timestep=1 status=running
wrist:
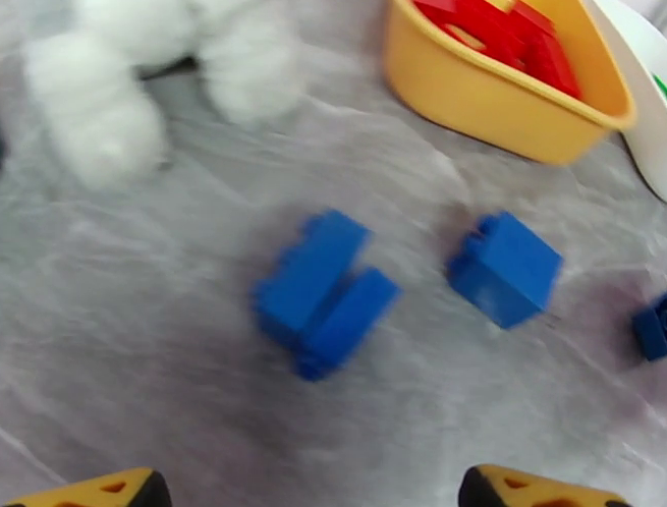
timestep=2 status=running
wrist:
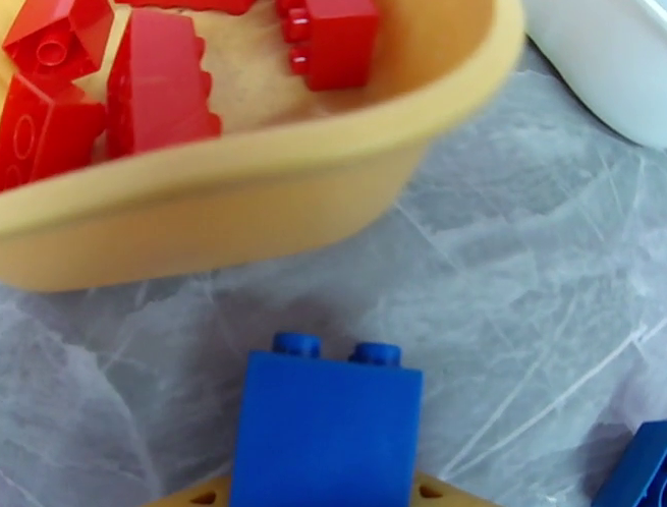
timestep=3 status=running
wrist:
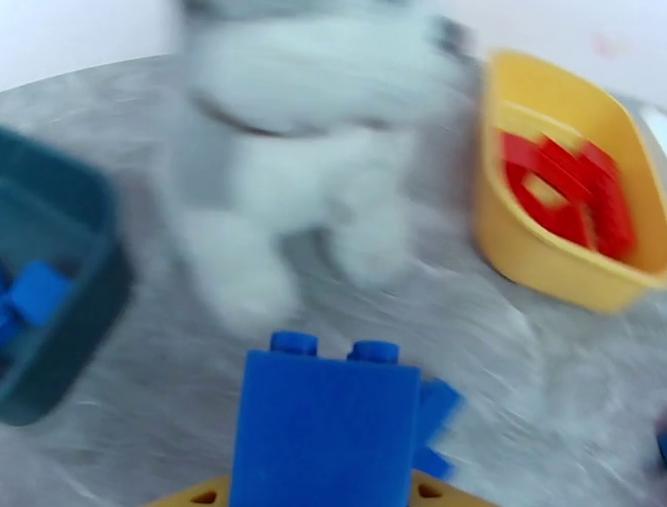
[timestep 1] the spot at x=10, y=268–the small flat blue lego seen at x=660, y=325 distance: 352 mm.
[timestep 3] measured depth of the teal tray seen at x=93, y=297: 188 mm.
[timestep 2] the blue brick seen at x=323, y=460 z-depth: 67 mm.
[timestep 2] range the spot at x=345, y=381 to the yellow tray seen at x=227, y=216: 34 mm.
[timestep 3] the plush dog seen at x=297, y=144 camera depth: 165 mm.
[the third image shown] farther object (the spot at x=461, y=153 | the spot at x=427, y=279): The spot at x=461, y=153.
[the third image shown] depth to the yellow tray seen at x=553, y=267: 232 mm.
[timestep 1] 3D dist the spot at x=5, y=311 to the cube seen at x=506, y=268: 221 mm.
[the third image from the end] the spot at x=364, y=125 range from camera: 225 mm.
